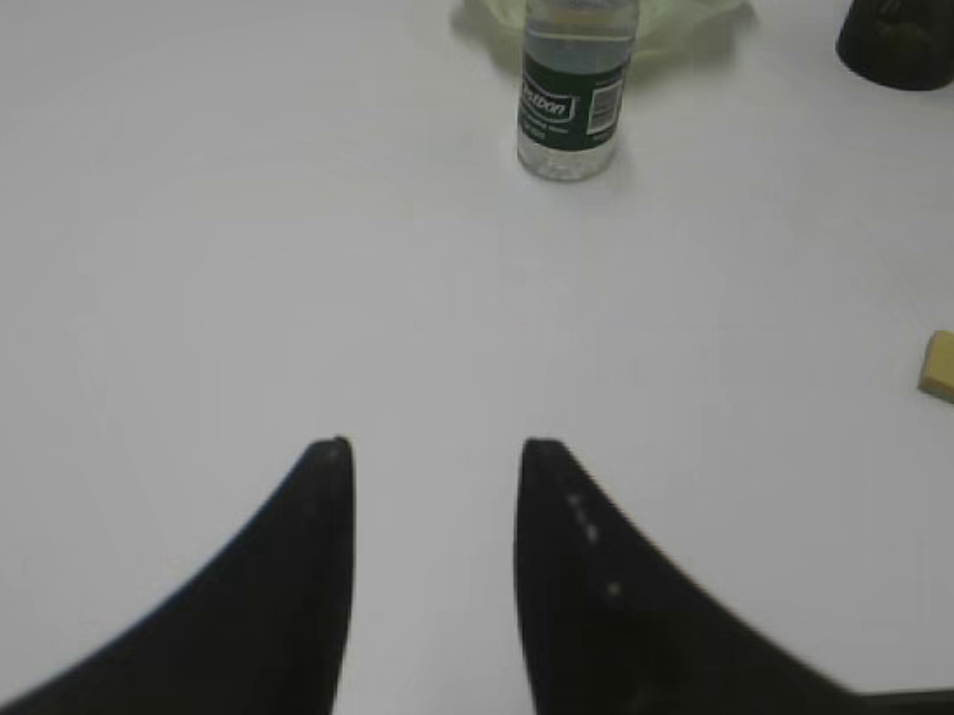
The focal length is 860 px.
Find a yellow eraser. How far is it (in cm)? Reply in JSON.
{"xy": [947, 367], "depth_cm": 40.2}
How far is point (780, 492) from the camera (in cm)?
37.1
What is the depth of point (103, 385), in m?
0.413
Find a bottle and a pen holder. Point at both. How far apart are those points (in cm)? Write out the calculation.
Bottle: pixel (582, 6), depth ≈ 42.7 cm
Pen holder: pixel (905, 39), depth ≈ 54.2 cm
Difference in the image plane ≈ 22.4 cm
Depth difference = 54.2 - 42.7 = 11.5 cm
Straight-line distance = √(difference in the image plane² + depth difference²) = √(22.4² + 11.5²) = 25.2 cm
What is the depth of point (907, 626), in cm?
33.3
